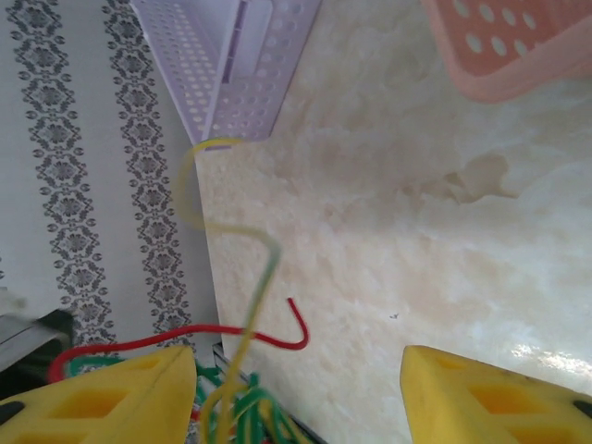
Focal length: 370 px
Should the camera pan left to bring the pink basket at (502,46) to the centre of the shot? Format: JSON
Answer: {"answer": "no"}
Would the pink basket at (502,46) have to move leftward in the picture to reach its centre? Format: JSON
Answer: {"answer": "yes"}
